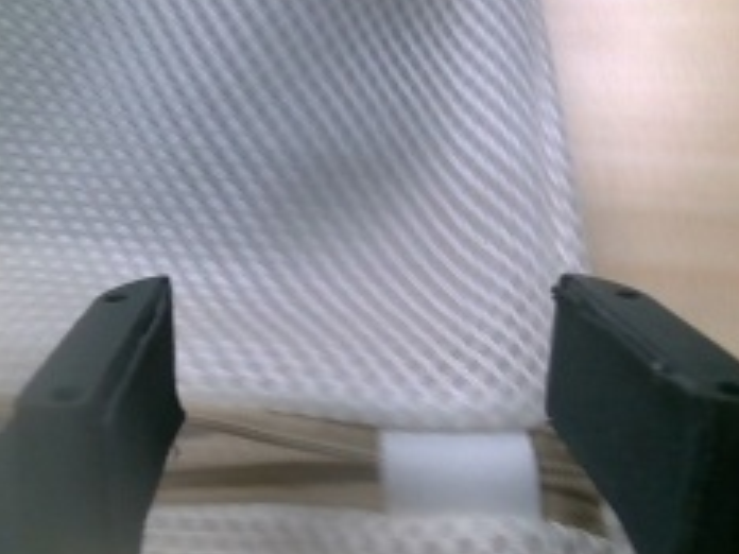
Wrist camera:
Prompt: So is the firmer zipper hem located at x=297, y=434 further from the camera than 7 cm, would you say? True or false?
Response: True.

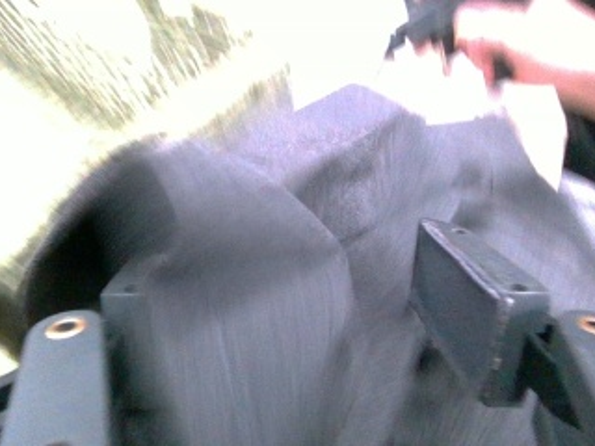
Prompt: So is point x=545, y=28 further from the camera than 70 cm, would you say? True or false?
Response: False.

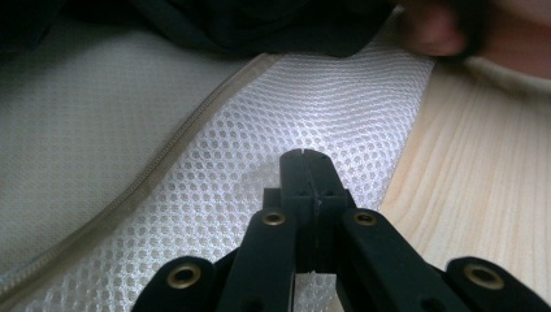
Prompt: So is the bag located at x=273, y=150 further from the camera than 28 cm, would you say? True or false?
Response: False.

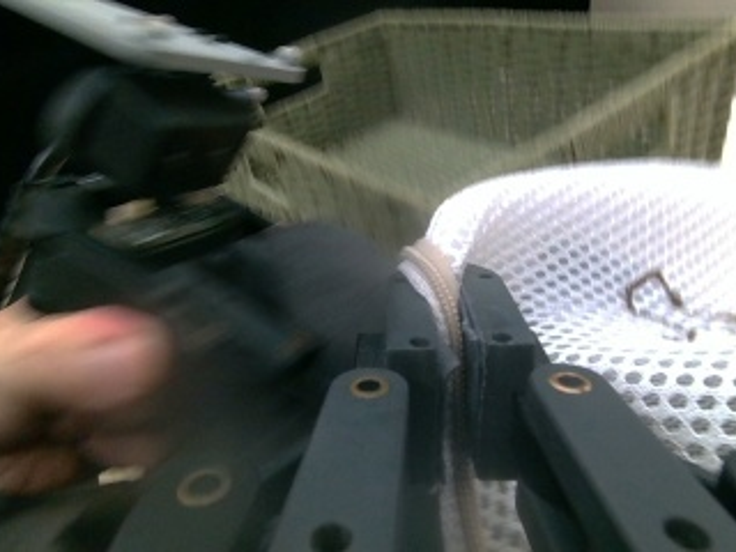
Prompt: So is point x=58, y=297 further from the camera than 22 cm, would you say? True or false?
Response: False.

